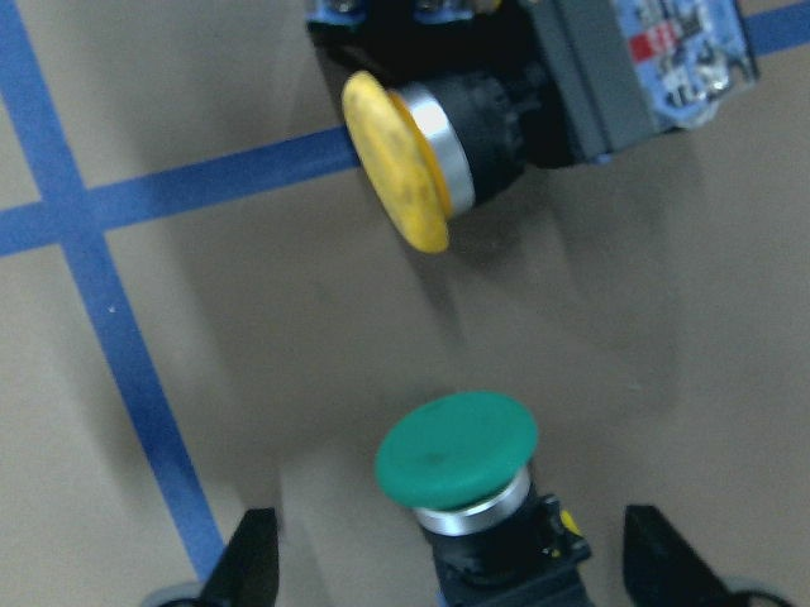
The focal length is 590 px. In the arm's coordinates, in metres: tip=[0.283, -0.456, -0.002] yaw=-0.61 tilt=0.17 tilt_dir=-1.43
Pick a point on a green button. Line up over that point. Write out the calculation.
Green button: at (462, 445)
Where the gripper would land: (453, 515)
Error right in the picture ~ -0.003 m
Error up in the picture ~ 0.033 m
Picture right, in the arm's axes = (cos(yaw), sin(yaw)) = (cos(-0.61), sin(-0.61)) = (0.820, -0.573)
Picture up, in the arm's axes = (-sin(yaw), cos(yaw)) = (0.573, 0.820)
Move = error right * picture right + error up * picture up = -0.003 * (0.820, -0.573) + 0.033 * (0.573, 0.820) = (0.016, 0.029) m
New position = tip + move = (0.283, -0.456) + (0.016, 0.029) = (0.299, -0.427) m
Distance to move = sqrt(0.016**2 + 0.029**2) = 0.033 m
Lined up before the move (within 0.02 m)? 0.033 >= 0.02, so no
